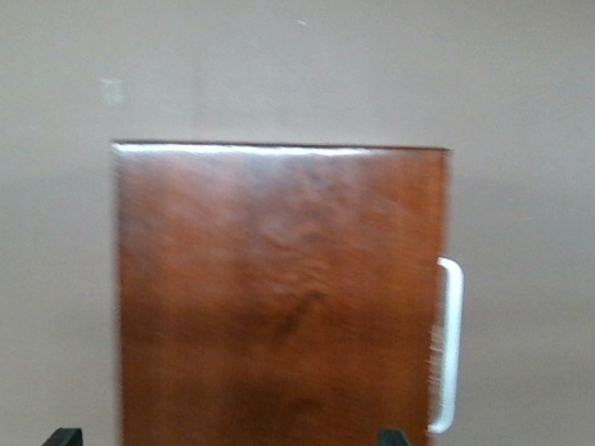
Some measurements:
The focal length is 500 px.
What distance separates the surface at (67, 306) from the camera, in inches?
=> 22.7 in
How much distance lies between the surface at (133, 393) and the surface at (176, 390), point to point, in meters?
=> 0.035 m
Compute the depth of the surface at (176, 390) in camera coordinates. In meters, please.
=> 0.384 m
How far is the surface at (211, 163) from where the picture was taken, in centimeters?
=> 37.7 cm
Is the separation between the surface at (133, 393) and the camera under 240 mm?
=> nope
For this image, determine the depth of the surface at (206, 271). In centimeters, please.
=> 38.1 cm
